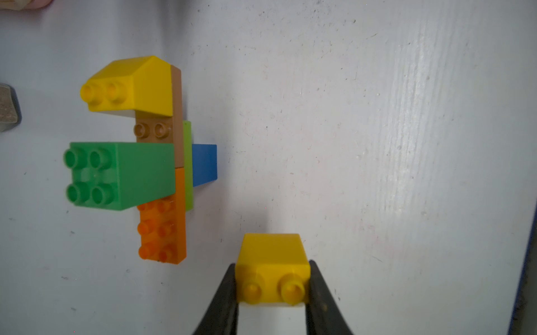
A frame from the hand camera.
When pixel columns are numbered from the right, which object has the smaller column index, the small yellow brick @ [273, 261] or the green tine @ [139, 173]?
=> The small yellow brick
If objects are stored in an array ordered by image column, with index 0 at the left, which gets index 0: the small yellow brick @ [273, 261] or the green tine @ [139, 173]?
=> The green tine
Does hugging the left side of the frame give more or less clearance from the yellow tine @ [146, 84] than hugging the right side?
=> Less
